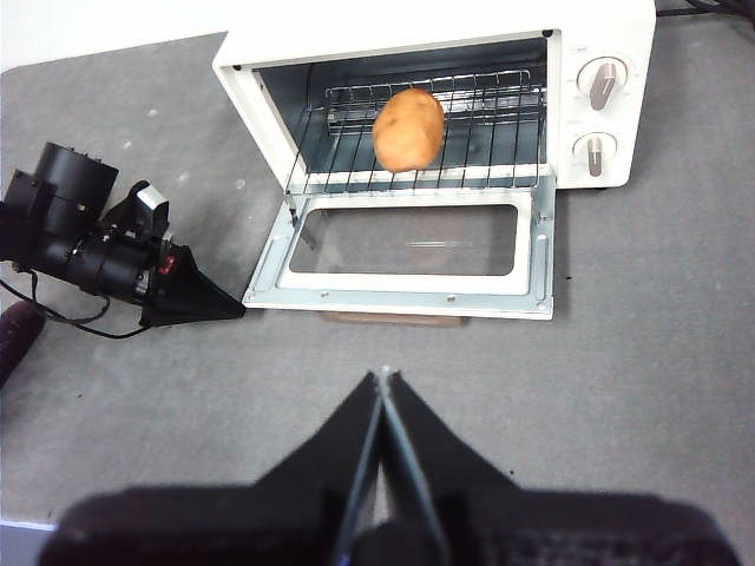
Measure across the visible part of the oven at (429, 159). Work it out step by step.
Actual size: about 36.3 cm
Opposite edges: (267, 159), (631, 159)
Size in the image = 631 - 267 = 364 px
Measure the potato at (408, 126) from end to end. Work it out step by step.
Actual size: about 7.6 cm
Opposite edges: (408, 89), (408, 170)
Size in the image = 170 - 89 = 81 px
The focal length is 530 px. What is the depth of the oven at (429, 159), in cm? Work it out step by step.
Distance from the camera = focal length * actual size / size in the image = 530 * 36.3 / 364 = 52.9 cm
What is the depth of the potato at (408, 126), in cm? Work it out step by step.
Distance from the camera = focal length * actual size / size in the image = 530 * 7.6 / 81 = 49.7 cm
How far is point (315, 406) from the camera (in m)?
0.492
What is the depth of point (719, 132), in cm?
56.0
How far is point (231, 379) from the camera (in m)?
0.527
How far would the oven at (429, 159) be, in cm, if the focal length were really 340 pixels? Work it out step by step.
Distance from the camera = focal length * actual size / size in the image = 340 * 36.3 / 364 = 33.9 cm
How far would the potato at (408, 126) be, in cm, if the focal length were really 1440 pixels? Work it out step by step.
Distance from the camera = focal length * actual size / size in the image = 1440 * 7.6 / 81 = 135.1 cm
